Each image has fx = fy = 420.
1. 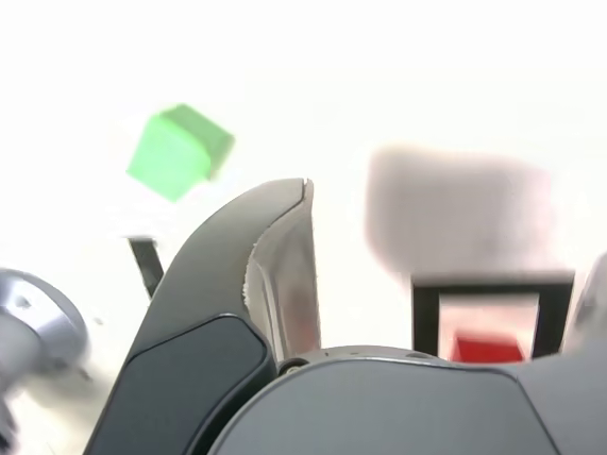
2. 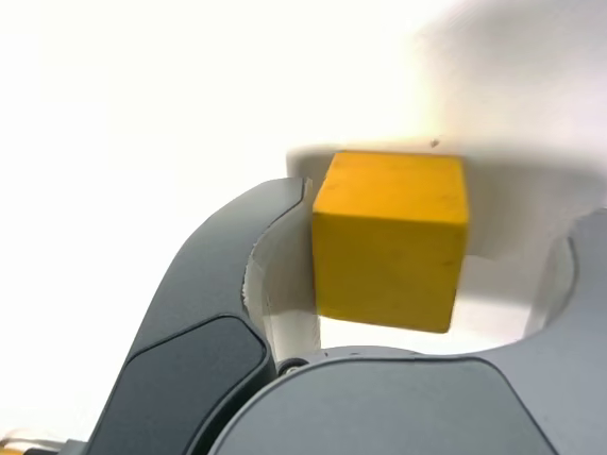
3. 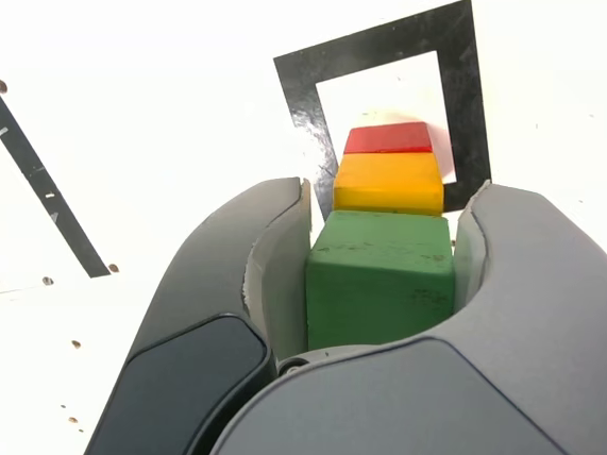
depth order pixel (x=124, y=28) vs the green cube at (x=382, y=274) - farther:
pixel (x=124, y=28)
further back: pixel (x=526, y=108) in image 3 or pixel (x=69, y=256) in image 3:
pixel (x=69, y=256) in image 3
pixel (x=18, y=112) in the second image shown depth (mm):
156
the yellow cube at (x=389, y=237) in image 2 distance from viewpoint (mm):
103
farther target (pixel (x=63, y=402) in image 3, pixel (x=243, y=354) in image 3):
pixel (x=63, y=402) in image 3
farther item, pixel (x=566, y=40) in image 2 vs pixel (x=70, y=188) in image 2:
pixel (x=70, y=188) in image 2
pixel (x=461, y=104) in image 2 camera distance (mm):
115
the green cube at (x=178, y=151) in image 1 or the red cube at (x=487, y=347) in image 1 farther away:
red cube
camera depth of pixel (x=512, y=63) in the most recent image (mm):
193
